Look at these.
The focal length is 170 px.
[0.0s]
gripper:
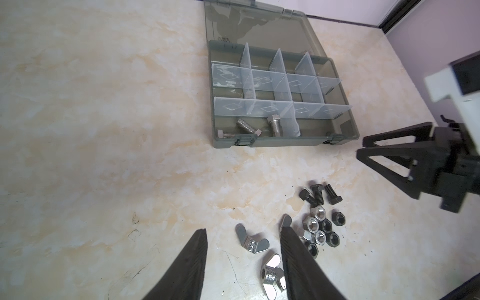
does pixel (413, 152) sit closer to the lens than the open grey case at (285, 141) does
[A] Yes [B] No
A
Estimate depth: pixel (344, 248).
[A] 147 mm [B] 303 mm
B
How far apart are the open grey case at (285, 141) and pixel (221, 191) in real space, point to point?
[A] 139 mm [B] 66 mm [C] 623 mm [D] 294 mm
A
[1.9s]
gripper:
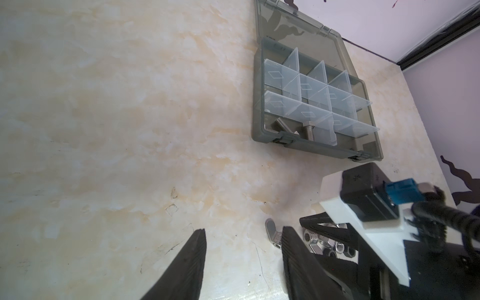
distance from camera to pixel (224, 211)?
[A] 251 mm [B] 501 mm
A
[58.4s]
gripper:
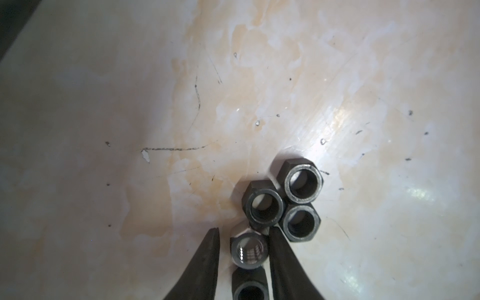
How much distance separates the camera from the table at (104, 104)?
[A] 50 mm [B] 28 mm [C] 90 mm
C
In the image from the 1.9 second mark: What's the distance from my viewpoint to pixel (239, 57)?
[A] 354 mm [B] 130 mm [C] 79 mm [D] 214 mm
A
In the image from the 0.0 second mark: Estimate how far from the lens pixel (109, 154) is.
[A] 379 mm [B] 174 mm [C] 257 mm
C
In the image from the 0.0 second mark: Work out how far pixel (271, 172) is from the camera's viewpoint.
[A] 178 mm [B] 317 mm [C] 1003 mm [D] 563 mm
B
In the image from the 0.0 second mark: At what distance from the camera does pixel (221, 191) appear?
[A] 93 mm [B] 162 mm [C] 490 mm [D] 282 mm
D
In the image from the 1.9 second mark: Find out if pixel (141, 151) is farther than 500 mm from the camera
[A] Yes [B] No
B
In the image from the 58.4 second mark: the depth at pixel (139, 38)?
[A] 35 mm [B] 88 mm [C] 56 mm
B
